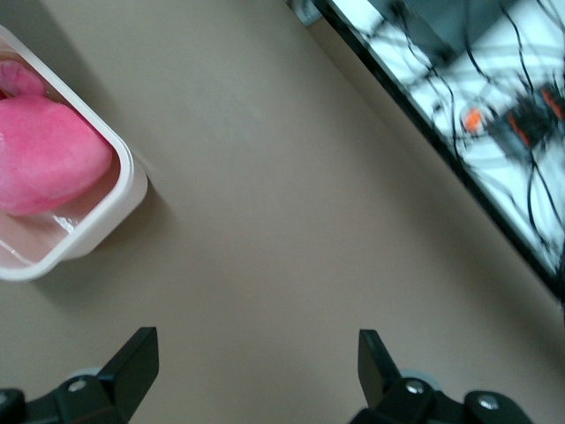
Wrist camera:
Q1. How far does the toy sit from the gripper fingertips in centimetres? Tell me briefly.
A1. The toy is located 44.4 cm from the end effector's fingertips.

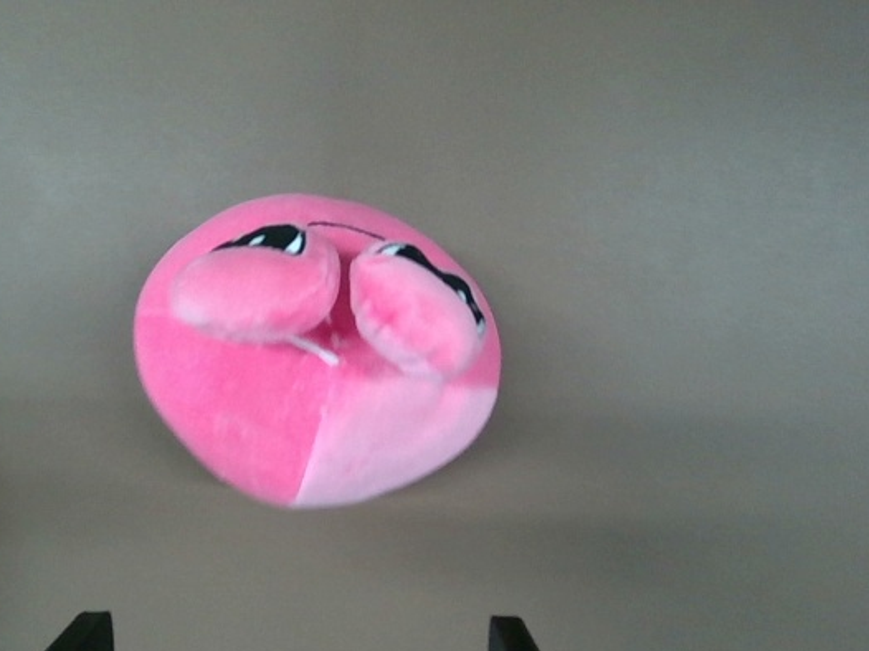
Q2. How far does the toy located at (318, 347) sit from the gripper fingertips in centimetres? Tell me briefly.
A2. The toy located at (318, 347) is located 12.3 cm from the end effector's fingertips.

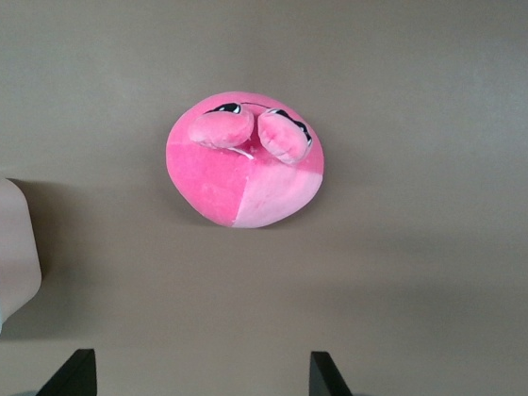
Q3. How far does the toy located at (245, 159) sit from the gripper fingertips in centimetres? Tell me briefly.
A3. The toy located at (245, 159) is located 24.3 cm from the end effector's fingertips.

